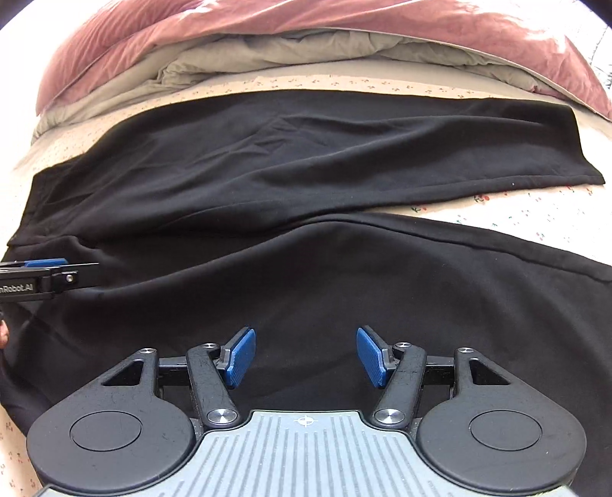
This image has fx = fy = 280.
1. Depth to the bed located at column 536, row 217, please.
20.8 cm
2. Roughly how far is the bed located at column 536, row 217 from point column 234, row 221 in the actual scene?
27.6 cm
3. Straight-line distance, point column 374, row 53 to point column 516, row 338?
53.8 cm
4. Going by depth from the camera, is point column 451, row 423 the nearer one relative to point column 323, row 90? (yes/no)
yes
